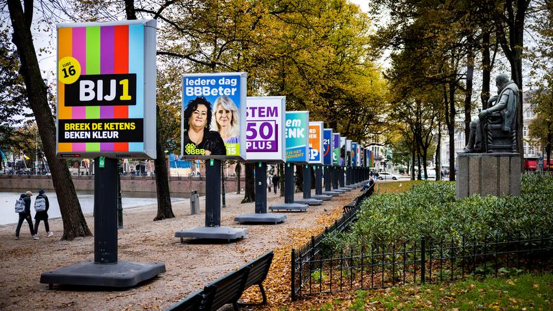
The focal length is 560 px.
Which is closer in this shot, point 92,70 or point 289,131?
point 92,70

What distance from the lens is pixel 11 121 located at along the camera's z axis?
108ft

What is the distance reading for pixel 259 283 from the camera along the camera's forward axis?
9.44 meters

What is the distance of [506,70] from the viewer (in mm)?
36375

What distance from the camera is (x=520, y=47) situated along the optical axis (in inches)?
869

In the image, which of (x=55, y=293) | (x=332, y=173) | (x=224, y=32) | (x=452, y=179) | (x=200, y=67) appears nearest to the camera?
(x=55, y=293)

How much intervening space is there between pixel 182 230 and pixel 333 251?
678cm

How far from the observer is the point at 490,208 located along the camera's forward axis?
1237cm

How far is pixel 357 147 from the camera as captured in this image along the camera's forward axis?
202 ft

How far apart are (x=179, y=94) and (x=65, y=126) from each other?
2457 cm

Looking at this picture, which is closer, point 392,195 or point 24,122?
point 392,195

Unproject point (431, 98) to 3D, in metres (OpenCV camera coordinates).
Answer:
(12.62, -4.66, 45.50)

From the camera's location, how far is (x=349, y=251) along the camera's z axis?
1160 cm

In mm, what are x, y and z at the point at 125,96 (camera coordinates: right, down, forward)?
(-2989, -1164, 11102)

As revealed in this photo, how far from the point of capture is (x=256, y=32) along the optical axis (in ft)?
84.7

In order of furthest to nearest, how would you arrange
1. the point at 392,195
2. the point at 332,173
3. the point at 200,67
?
the point at 332,173, the point at 200,67, the point at 392,195

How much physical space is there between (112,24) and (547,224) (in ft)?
30.0

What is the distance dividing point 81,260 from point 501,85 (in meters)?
14.2

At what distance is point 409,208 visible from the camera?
14.8m

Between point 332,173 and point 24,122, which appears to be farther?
point 332,173

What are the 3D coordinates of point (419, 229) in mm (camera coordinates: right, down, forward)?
(2927, 1520, 11461)

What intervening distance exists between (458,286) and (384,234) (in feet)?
9.70

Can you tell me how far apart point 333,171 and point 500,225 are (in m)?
38.8
